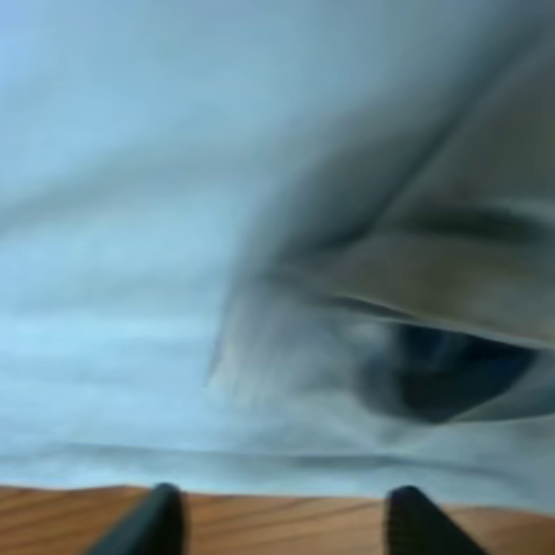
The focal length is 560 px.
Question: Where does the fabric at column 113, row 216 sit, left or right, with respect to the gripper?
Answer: The fabric at column 113, row 216? left.

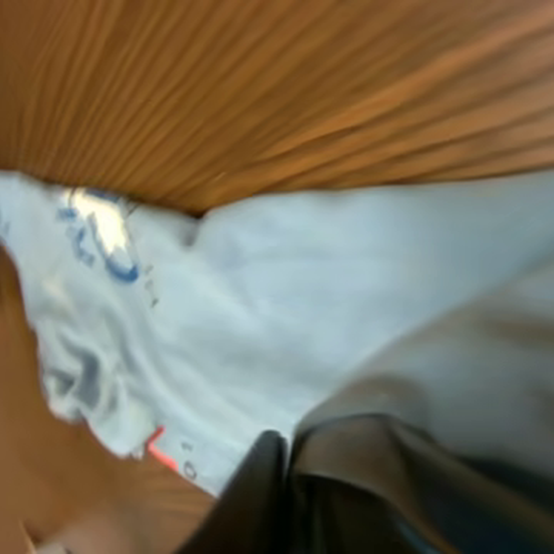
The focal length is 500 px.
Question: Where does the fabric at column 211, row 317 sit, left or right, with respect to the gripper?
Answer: The fabric at column 211, row 317? left.

